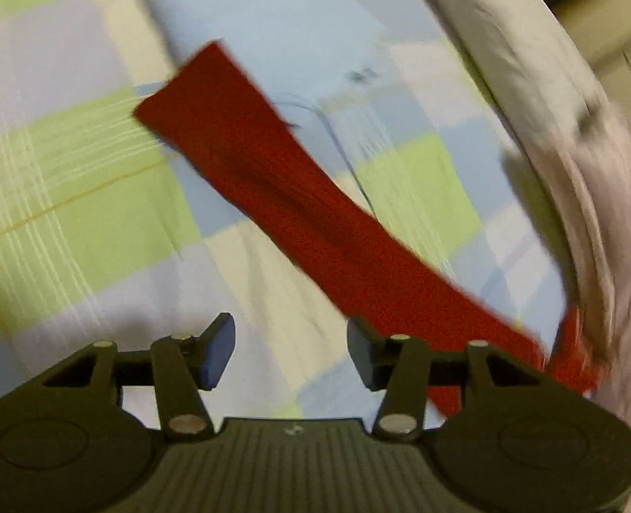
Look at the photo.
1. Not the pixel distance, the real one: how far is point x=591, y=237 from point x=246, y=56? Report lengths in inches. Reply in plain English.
Straight-line distance, point x=591, y=237 to point x=246, y=56: 21.2 inches.
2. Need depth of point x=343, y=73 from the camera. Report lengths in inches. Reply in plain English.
Seen from the camera, point x=343, y=73 lies at a depth of 12.4 inches.
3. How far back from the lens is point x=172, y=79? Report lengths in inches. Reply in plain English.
The range from the camera to point x=172, y=79 is 9.7 inches.
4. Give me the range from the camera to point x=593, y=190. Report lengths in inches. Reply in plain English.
Point x=593, y=190 sits 16.7 inches from the camera.
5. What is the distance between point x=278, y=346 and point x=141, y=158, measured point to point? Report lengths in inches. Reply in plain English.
The real-world distance between point x=278, y=346 and point x=141, y=158 is approximately 6.7 inches.
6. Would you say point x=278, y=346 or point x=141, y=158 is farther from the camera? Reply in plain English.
In this photo, of point x=278, y=346 and point x=141, y=158, the more distant one is point x=278, y=346.
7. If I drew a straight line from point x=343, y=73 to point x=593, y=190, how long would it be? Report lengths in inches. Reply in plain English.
The estimated distance from point x=593, y=190 to point x=343, y=73 is 16.3 inches.
